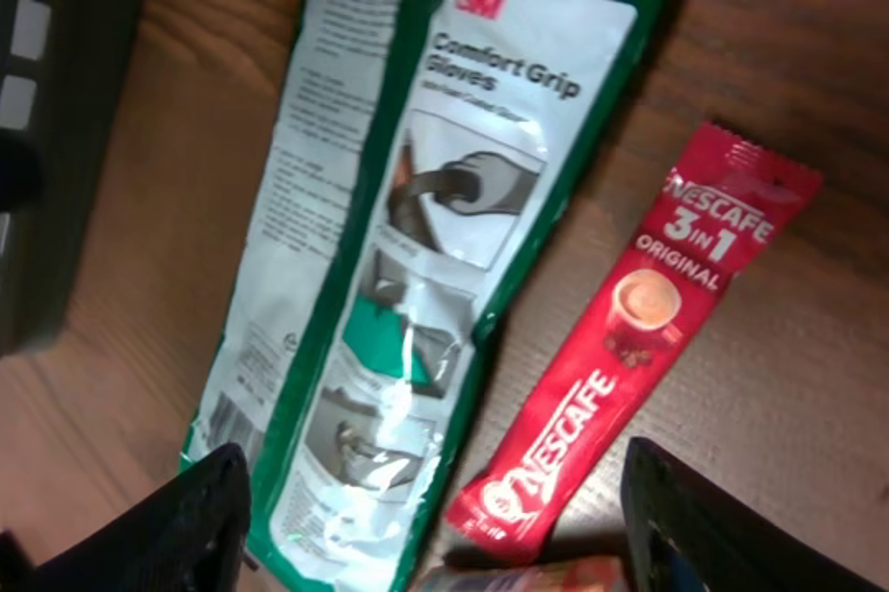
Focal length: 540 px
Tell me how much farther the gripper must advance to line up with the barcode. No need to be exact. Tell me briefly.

Still 12 centimeters.

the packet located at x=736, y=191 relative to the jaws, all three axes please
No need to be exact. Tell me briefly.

Estimate: 8 centimeters right, 4 centimeters up and 7 centimeters forward.

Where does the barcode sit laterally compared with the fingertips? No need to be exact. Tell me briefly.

Approximately 9 centimeters left.

